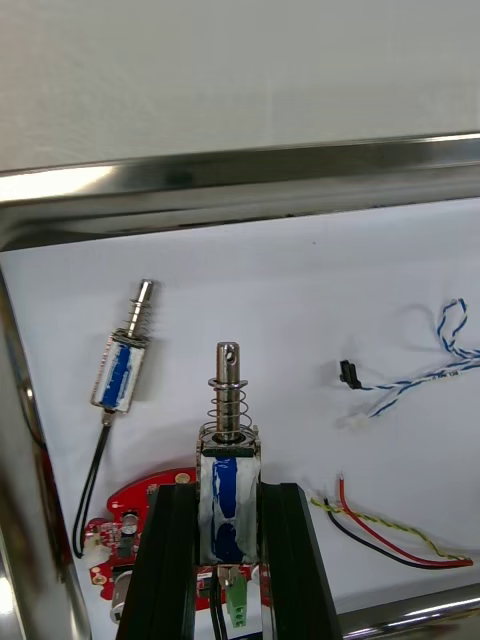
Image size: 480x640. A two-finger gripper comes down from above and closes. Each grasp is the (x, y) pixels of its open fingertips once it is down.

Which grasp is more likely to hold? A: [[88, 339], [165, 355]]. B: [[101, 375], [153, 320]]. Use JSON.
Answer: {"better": "A", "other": "finger_hits_object"}

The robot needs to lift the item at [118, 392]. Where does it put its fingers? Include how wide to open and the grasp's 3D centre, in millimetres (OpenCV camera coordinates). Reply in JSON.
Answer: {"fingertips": [[83, 330], [173, 354]], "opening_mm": 38, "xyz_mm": [-42, 14, 163]}

